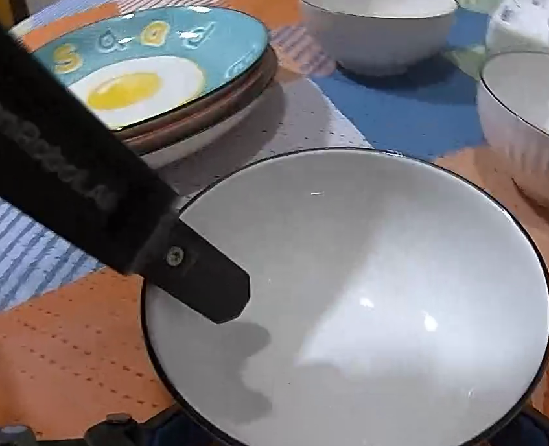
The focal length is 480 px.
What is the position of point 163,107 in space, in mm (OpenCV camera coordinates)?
(-70, -72, 288)

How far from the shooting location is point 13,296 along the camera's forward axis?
0.721ft

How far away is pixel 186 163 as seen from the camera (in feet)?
0.93

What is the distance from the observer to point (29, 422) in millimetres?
168

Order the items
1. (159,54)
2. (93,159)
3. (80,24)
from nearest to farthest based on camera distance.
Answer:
(93,159)
(159,54)
(80,24)

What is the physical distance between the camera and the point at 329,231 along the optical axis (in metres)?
0.17

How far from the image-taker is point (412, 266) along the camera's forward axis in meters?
0.16

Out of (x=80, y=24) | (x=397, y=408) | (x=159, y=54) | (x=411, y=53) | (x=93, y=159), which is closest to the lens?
(x=93, y=159)

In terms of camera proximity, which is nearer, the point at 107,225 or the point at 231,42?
the point at 107,225

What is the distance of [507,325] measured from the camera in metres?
0.12

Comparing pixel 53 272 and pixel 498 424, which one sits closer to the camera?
pixel 498 424

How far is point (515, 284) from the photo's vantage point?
12.7 cm

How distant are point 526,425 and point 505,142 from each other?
0.16 m

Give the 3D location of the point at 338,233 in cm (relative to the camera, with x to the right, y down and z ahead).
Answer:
(2.2, 0.4, 16.8)

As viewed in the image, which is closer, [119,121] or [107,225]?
[107,225]

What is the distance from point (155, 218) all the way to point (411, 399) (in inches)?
3.69

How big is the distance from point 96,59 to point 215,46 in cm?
10.0

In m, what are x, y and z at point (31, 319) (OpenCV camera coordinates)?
(-0.118, 0.042, 0.208)

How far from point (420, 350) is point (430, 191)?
53mm

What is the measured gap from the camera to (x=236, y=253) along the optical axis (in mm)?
164

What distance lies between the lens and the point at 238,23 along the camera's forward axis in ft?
1.09

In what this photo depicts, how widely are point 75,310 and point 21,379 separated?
0.137 ft

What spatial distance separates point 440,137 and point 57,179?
261 millimetres
